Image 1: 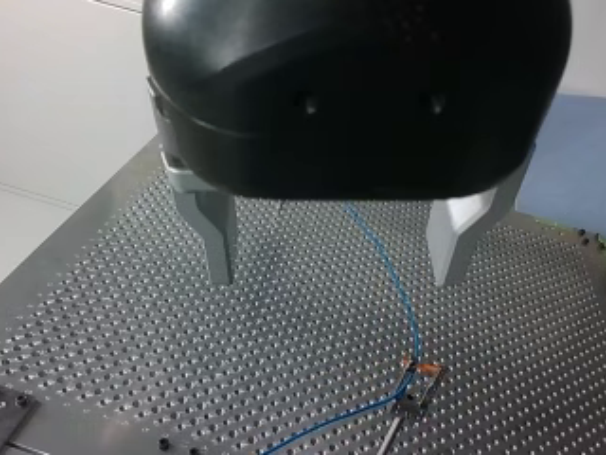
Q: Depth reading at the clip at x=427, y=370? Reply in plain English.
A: That's 48 cm.
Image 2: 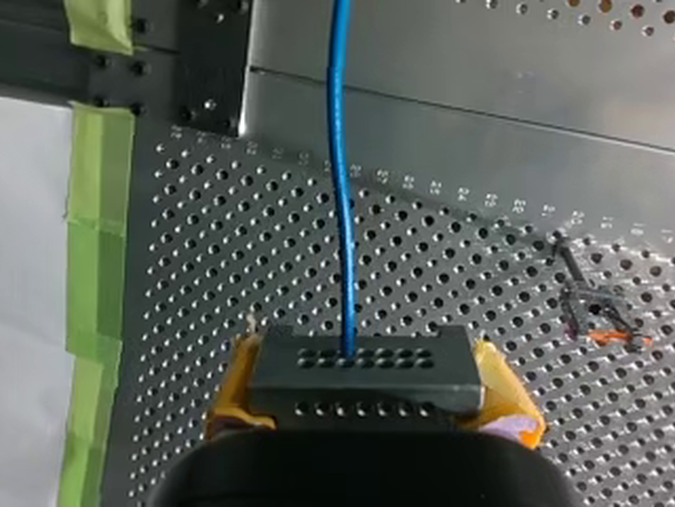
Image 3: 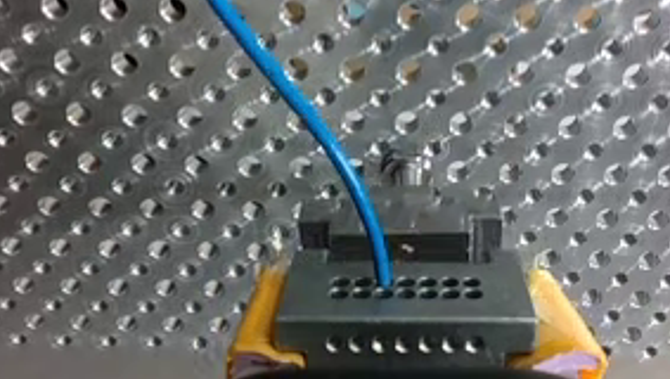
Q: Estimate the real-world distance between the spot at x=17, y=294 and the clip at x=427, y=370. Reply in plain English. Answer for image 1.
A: They're about 46 cm apart.
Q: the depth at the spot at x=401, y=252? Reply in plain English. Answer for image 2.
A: 47 cm, roughly.
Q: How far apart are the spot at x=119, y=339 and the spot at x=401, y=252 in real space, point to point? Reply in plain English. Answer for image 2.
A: I'd say 26 cm.
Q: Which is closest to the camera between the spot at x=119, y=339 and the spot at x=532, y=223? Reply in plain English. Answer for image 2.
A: the spot at x=532, y=223
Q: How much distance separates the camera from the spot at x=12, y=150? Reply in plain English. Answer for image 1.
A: It's roughly 184 cm from the lens.
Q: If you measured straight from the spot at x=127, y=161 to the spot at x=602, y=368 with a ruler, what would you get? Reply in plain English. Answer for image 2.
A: approx 39 cm
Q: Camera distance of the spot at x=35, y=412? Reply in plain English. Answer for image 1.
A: It's 53 cm away.
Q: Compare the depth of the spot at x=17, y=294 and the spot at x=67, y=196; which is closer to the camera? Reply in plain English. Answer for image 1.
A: The spot at x=17, y=294 is nearer.
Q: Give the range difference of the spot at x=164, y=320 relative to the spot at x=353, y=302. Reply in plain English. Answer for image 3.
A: by 21 cm
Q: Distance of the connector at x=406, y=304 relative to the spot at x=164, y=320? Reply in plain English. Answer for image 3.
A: 23 cm
